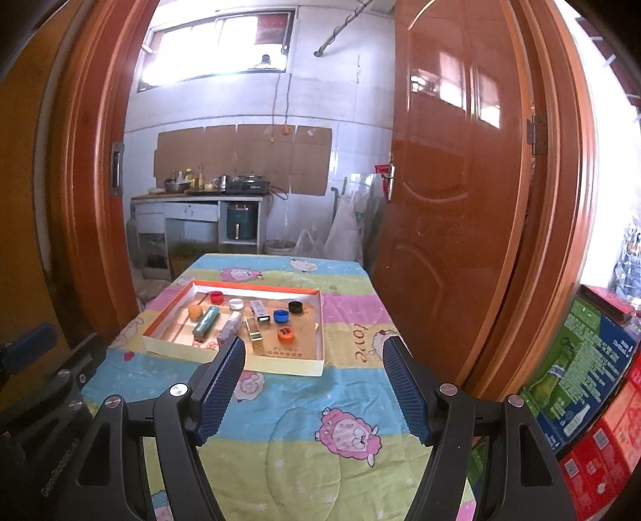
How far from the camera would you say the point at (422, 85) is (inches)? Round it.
28

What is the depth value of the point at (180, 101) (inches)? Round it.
70

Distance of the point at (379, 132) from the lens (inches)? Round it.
81

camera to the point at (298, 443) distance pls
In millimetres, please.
238

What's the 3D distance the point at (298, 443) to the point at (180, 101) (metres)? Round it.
2.85

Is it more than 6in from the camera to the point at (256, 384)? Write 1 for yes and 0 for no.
1

